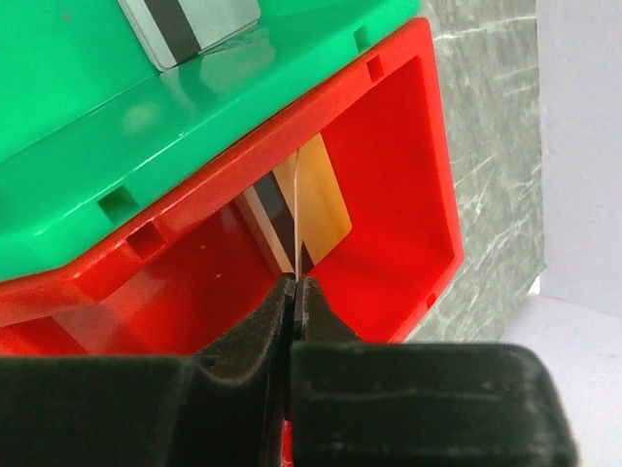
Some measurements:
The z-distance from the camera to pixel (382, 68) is 137 millimetres.
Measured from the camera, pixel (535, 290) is 597 millimetres away.
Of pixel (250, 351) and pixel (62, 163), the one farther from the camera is pixel (62, 163).
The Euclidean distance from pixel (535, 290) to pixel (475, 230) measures 274 millimetres.
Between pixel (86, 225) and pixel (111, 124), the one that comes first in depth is pixel (86, 225).
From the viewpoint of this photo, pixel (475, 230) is 395 millimetres away.
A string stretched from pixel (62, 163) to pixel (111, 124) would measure 24 millimetres.
